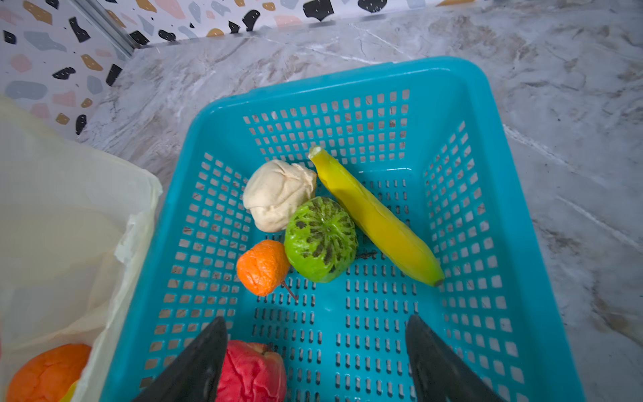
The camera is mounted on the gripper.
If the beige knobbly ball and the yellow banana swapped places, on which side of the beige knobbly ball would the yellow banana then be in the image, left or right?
left

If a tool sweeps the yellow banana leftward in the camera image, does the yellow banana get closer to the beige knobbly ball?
yes

